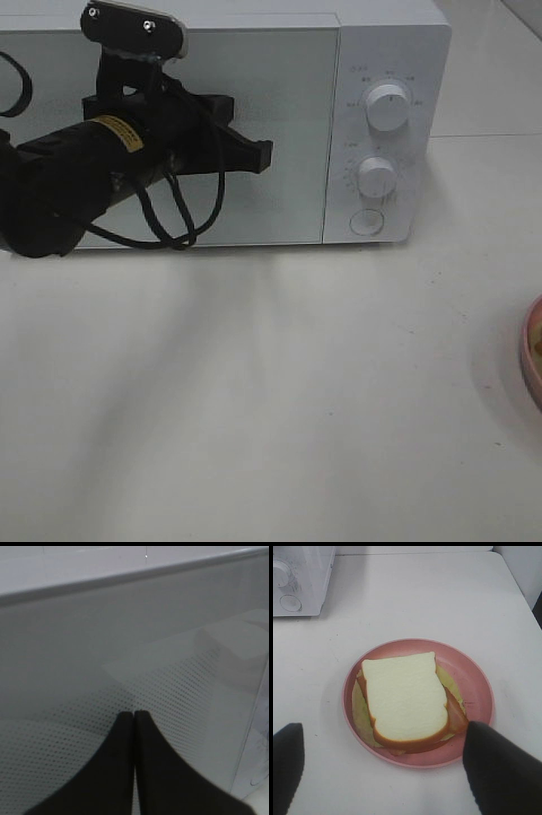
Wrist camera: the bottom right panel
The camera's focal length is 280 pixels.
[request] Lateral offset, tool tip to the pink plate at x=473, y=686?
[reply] Right by 135 millimeters.
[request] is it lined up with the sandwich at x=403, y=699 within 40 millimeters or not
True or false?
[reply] False.
